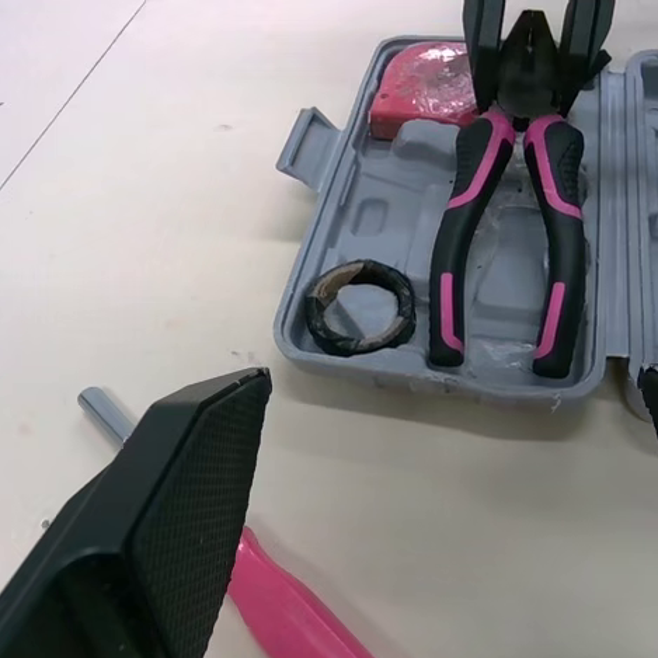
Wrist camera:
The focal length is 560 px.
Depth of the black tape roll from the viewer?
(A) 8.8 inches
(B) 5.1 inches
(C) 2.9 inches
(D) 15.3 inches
(A) 8.8 inches
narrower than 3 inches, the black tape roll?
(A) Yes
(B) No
(A) Yes
